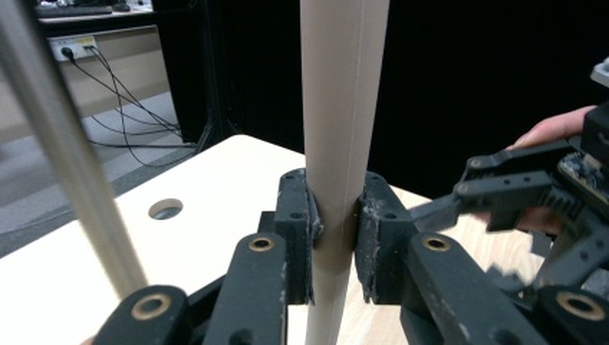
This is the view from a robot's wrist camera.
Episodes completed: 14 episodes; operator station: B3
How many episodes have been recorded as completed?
14 episodes
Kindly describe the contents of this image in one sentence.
A black gripper holds an upright beige pole in front of a light-coloured table with a round hole, while a hand is visible beside another dark mechanical device on the right and cables hang in the background.
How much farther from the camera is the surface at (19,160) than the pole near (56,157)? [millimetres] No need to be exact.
1552 millimetres
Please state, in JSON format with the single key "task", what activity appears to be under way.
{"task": "gripping an upright, light-coloured pole with a gripper"}
